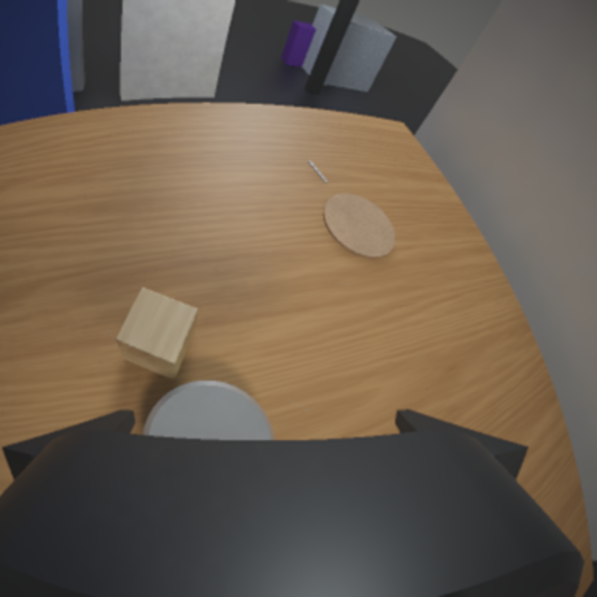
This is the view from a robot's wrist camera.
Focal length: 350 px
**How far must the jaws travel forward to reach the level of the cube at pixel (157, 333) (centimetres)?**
9.9 cm

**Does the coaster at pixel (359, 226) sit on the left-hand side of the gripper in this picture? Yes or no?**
no

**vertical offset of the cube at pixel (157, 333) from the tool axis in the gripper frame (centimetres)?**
0.4 cm up

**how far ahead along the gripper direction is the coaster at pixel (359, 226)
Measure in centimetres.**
26.4 cm

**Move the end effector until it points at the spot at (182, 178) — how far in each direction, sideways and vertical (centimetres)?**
8.6 cm to the left, then 12.9 cm up

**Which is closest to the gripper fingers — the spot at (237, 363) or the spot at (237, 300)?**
the spot at (237, 363)

